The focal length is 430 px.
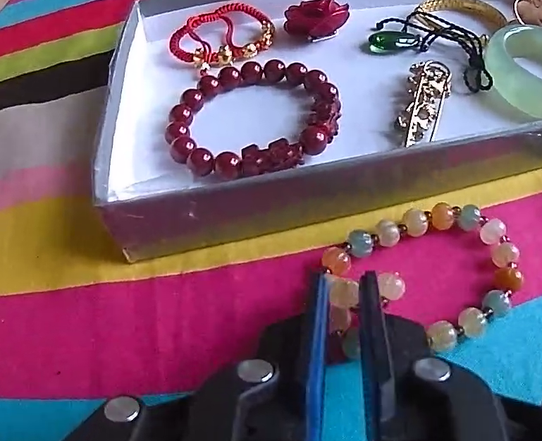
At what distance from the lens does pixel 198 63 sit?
0.734 ft

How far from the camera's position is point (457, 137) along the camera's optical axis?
139 millimetres

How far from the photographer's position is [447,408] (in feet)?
0.220

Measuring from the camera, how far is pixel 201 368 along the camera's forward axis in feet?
0.430

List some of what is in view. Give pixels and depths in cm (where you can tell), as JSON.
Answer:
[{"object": "dark red bead bracelet", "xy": [251, 123]}, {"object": "silver tray", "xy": [346, 200], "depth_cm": 15.1}, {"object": "pastel bead bracelet", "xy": [487, 236]}]

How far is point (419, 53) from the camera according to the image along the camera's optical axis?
22.3cm

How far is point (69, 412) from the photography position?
0.406ft

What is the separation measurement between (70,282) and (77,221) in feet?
0.097

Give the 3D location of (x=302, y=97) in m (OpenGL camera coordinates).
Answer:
(0.014, 0.059, -0.203)

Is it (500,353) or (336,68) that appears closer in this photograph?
(500,353)

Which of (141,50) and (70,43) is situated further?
(70,43)

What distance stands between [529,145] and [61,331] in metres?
0.192

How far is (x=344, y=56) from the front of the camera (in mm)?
224

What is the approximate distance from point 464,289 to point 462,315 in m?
0.013

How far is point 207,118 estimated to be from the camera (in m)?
0.198

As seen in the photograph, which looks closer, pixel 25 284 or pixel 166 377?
pixel 166 377

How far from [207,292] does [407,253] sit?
71 mm

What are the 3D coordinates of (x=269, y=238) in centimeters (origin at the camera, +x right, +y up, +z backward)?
(-0.1, -0.7, -15.8)
